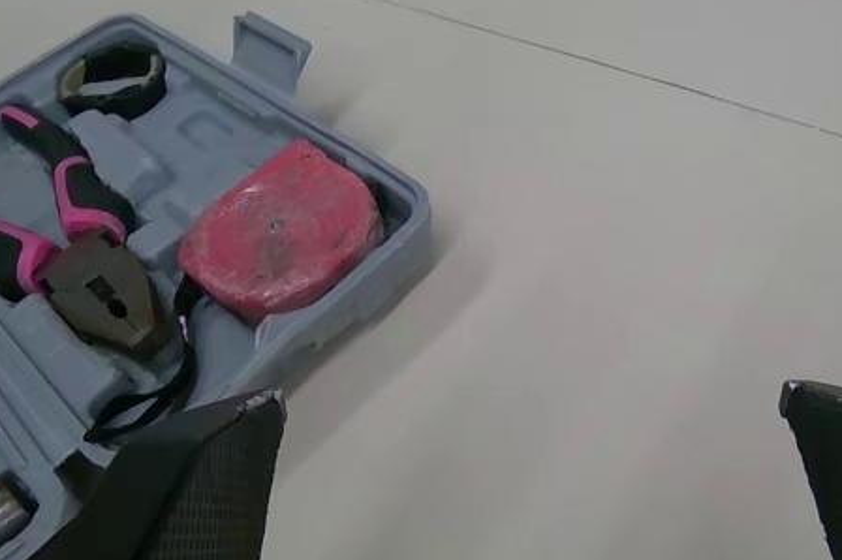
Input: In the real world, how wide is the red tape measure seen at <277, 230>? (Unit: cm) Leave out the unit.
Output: 5.7
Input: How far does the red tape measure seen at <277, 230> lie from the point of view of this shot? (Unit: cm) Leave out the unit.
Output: 22.0
